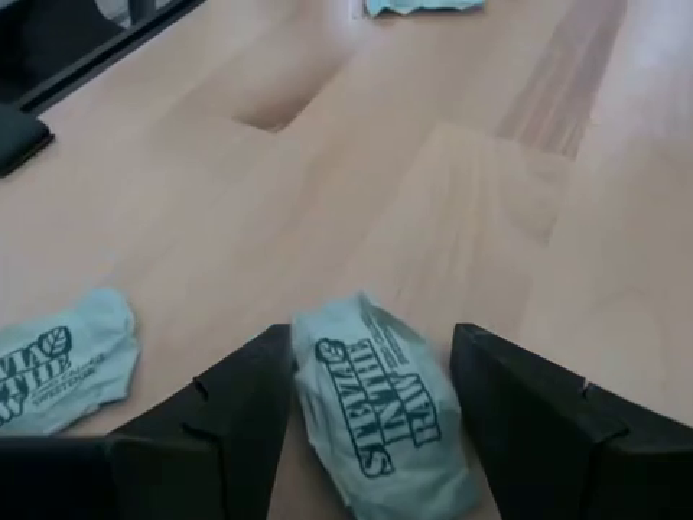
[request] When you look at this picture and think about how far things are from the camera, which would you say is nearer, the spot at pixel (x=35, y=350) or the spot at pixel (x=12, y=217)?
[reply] Should be the spot at pixel (x=35, y=350).
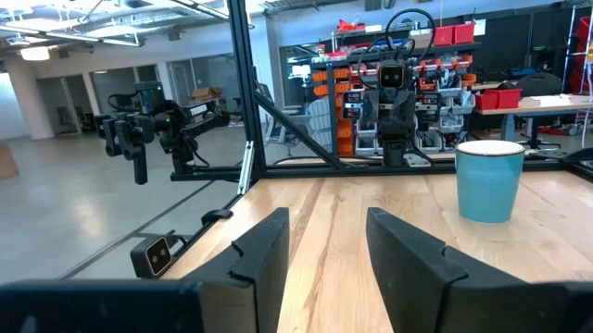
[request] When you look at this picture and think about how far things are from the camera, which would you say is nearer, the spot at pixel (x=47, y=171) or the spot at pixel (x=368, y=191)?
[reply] Should be the spot at pixel (x=368, y=191).
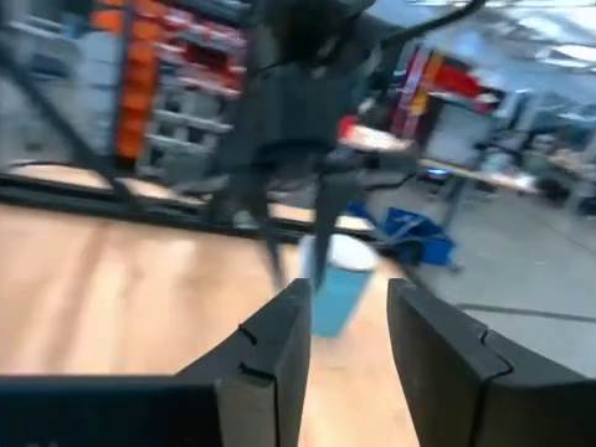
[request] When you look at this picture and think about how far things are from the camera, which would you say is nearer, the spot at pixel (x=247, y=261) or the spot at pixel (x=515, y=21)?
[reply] Should be the spot at pixel (x=247, y=261).
